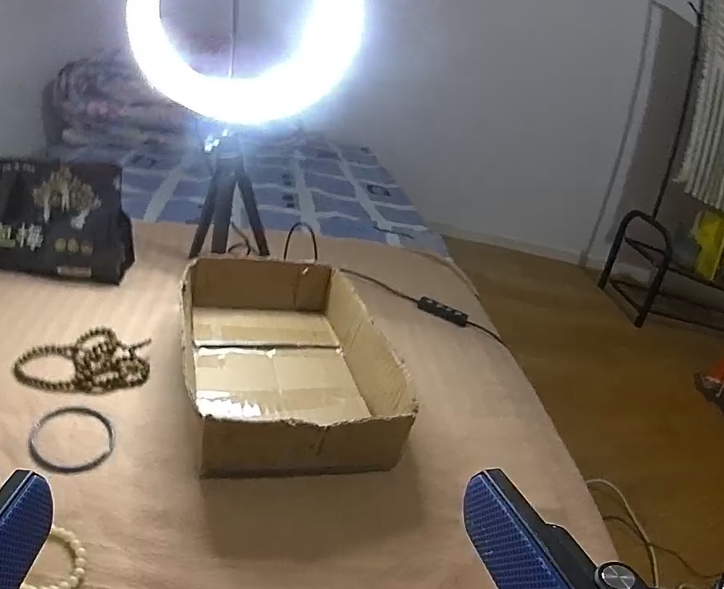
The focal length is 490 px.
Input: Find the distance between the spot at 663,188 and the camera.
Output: About 1630 millimetres.
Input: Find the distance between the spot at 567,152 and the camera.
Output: About 1945 millimetres.
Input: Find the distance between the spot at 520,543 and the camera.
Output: About 85 millimetres.
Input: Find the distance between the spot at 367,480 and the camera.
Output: About 373 millimetres.
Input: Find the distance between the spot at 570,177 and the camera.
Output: About 2001 millimetres.
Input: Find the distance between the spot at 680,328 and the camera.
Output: About 1849 millimetres.
